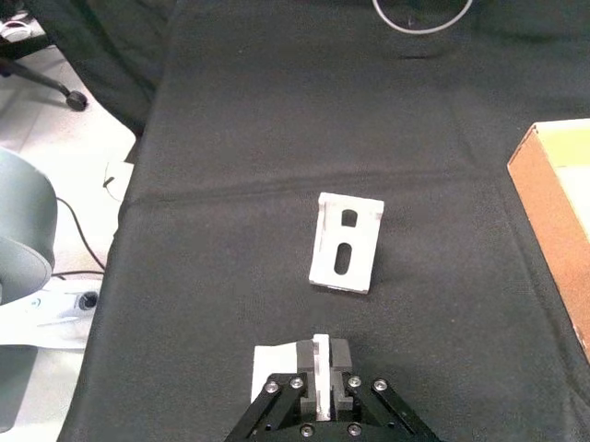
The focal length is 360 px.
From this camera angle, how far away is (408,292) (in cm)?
21.2

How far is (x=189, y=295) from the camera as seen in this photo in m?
0.220

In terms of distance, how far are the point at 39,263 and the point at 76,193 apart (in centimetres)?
108.5

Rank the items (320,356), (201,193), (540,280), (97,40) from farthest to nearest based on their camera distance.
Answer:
1. (97,40)
2. (201,193)
3. (540,280)
4. (320,356)

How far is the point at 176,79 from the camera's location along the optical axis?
1.046 ft

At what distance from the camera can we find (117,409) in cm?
19.0

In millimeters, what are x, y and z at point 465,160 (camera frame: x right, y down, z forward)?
(122, -44, 257)

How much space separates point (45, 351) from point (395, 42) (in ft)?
1.842

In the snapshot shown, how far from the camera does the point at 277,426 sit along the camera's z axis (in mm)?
115

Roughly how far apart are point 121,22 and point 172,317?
0.997 metres

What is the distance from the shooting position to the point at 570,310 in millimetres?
199

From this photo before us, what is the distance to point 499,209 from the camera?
0.773 feet

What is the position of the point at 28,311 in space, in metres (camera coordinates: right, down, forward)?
(-0.517, 0.175, 0.698)

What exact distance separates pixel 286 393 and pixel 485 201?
18.7 cm

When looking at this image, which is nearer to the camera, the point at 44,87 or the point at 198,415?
the point at 198,415

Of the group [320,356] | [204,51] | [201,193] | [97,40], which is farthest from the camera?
[97,40]

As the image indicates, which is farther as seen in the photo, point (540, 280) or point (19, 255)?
point (19, 255)

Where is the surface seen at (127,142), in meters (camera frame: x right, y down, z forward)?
(-0.600, -0.287, 1.302)

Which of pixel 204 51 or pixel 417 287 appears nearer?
pixel 417 287

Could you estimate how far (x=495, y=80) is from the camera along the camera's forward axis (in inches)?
11.65

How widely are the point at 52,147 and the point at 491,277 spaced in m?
1.544

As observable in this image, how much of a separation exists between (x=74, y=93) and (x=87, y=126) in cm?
15.7

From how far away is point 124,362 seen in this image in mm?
203
